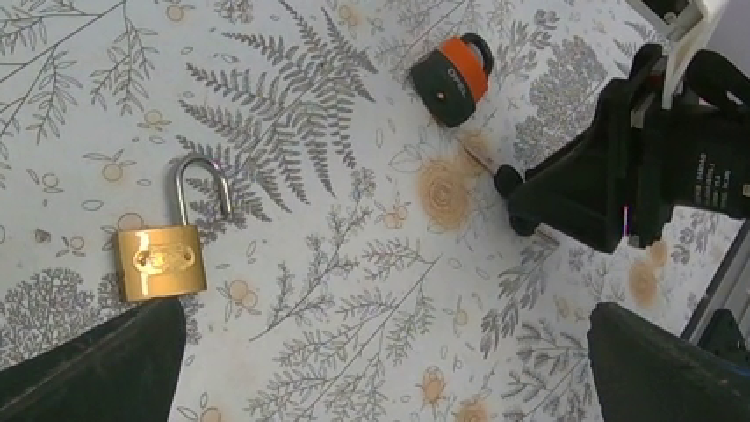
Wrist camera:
Picture this frame reflected across its vertical center line. On which side of the orange-and-black padlock @ (452,76), left or right, does the brass padlock @ (160,259) land?

right

Which way would a fan aimed from the orange-and-black padlock @ (452,76) at the brass padlock @ (160,259) push the air, left or right as seen by the camera?

left

Scanning this photo from bottom to top, which of the orange-and-black padlock @ (452,76) or the brass padlock @ (160,259) do you reach last?

the orange-and-black padlock

